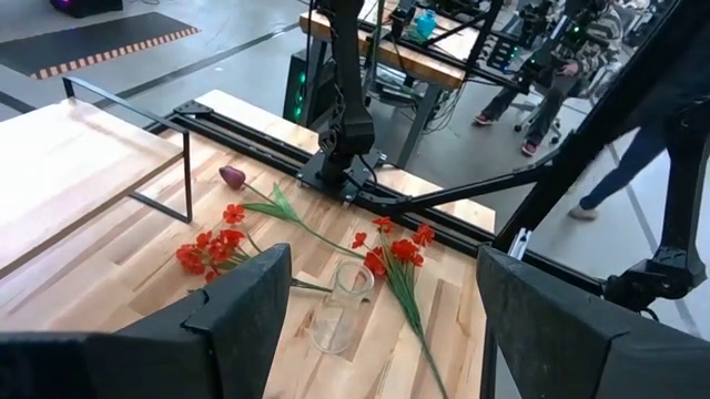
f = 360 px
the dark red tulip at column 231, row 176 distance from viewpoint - 66.8 cm
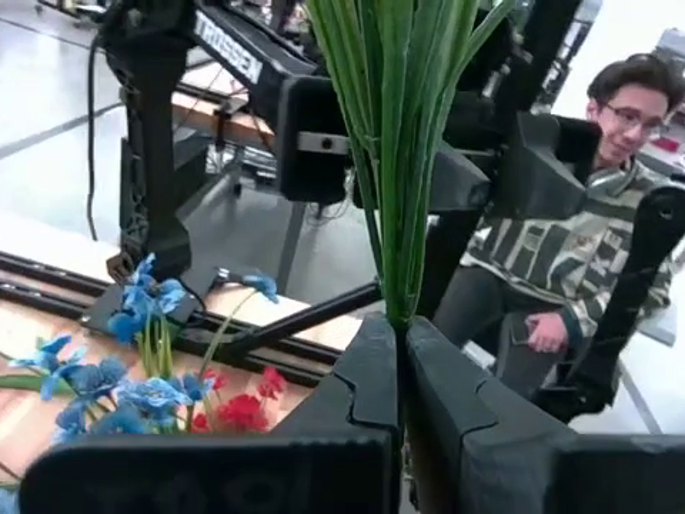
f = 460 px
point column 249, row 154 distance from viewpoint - 265.0 cm
